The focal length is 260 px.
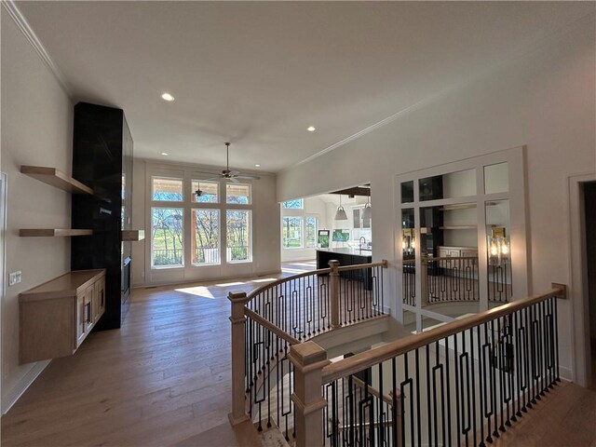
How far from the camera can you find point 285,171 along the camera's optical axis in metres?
8.48

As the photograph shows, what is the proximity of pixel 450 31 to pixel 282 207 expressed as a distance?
948 centimetres

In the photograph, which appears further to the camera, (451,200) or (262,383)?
(451,200)

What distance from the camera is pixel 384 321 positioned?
468 centimetres

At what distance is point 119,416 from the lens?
7.46 ft

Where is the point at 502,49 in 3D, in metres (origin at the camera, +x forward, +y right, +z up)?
(2.93, 2.26, 1.92)

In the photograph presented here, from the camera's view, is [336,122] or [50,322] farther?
[336,122]

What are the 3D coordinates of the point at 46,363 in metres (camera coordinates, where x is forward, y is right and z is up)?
(3.04, -2.89, -1.61)

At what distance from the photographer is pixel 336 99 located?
12.9 ft

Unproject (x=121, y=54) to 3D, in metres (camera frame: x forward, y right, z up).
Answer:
(2.90, -1.93, 1.85)

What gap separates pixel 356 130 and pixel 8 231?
5.00 meters

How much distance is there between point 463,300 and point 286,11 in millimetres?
4113

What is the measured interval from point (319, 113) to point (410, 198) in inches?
80.7

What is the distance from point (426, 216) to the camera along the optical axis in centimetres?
411

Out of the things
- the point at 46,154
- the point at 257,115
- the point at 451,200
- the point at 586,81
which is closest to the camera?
the point at 586,81

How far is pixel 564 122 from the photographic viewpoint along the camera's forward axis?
8.80 feet

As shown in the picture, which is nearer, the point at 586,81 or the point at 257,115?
the point at 586,81

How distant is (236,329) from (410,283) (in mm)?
3136

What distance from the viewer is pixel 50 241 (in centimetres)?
322

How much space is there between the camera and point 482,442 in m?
1.96

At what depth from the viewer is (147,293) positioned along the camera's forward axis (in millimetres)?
6367

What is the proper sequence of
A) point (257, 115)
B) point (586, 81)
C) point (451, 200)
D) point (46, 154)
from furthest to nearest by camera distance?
point (257, 115), point (451, 200), point (46, 154), point (586, 81)

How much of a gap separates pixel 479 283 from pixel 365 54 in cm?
315
